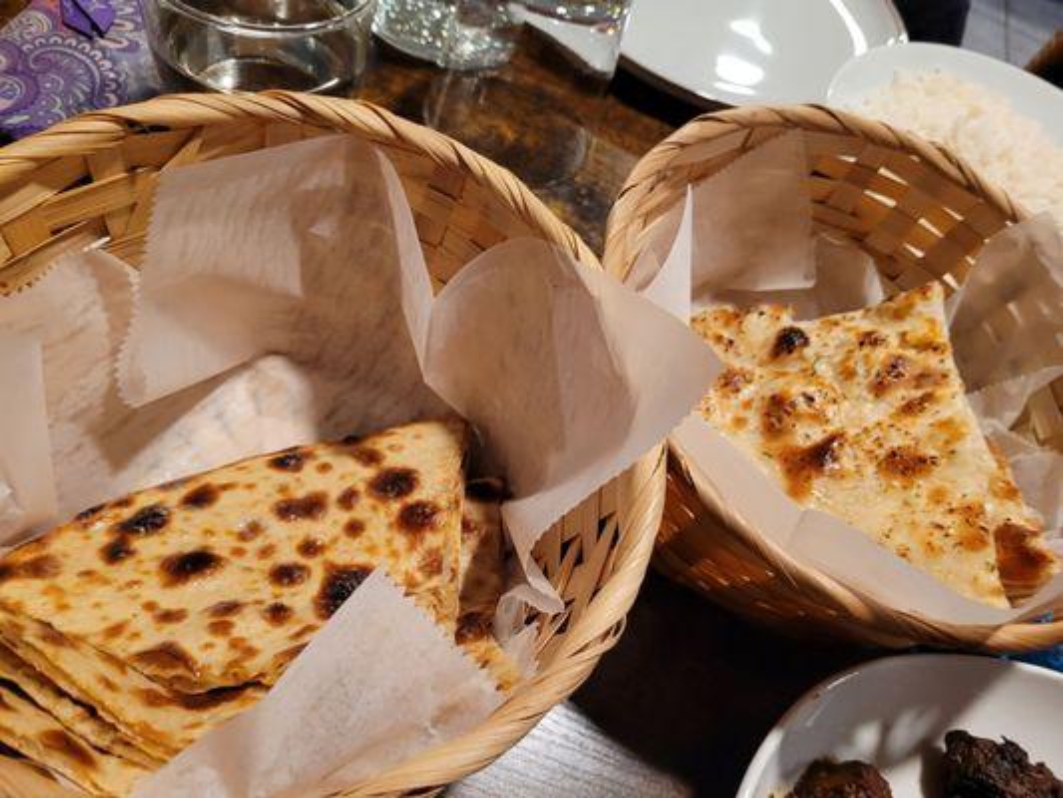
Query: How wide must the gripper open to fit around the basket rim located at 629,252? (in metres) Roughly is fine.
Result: I'd put it at 0.21 metres.
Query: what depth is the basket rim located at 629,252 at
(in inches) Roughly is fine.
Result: Roughly 23 inches from the viewpoint.
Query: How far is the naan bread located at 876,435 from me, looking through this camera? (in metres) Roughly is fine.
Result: Estimated at 0.64 metres.
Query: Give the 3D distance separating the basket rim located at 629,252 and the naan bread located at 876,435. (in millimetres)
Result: It's about 130 millimetres.
